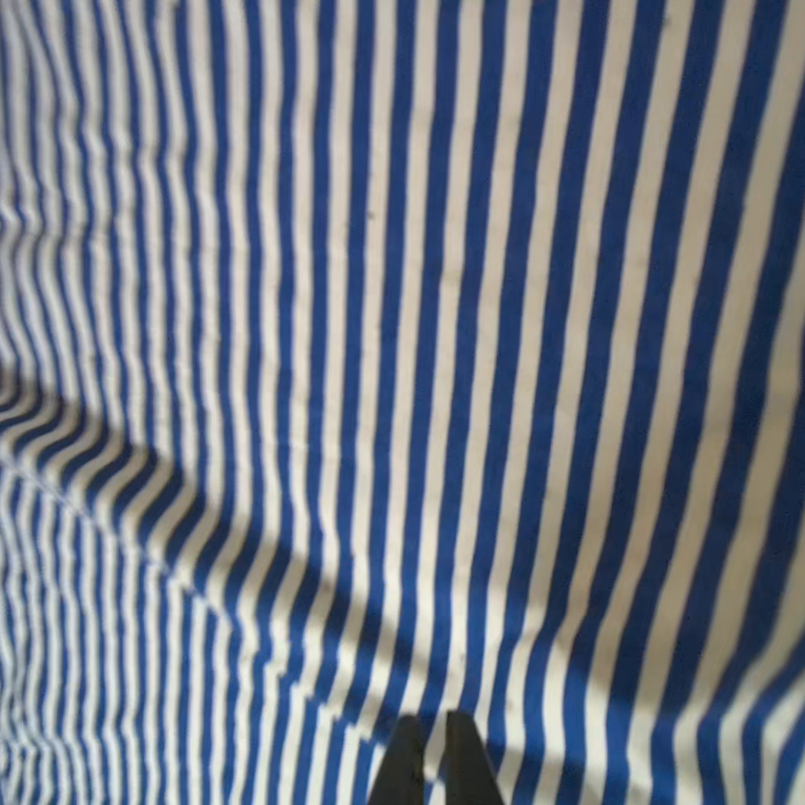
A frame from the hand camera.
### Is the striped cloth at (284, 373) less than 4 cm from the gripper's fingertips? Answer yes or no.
no

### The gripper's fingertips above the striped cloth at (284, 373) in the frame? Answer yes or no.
no

